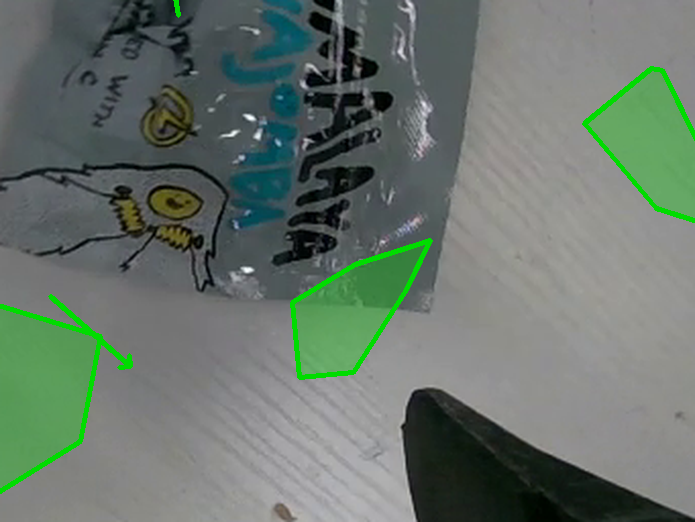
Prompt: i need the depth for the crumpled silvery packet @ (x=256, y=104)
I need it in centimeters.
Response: about 16.7 cm

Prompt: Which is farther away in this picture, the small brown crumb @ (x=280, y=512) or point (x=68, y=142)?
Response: the small brown crumb @ (x=280, y=512)

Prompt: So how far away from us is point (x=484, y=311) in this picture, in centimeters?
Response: about 20.1 cm

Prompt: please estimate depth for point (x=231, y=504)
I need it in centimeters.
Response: about 20.5 cm

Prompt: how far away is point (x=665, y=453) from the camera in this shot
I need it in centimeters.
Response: about 21.4 cm

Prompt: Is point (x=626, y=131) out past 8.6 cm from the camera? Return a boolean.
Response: true

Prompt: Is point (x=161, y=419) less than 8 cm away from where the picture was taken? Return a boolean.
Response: false

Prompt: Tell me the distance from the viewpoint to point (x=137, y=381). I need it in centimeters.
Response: about 19.5 cm

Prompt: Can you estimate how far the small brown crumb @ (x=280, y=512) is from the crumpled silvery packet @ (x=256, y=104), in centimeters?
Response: about 10.6 cm

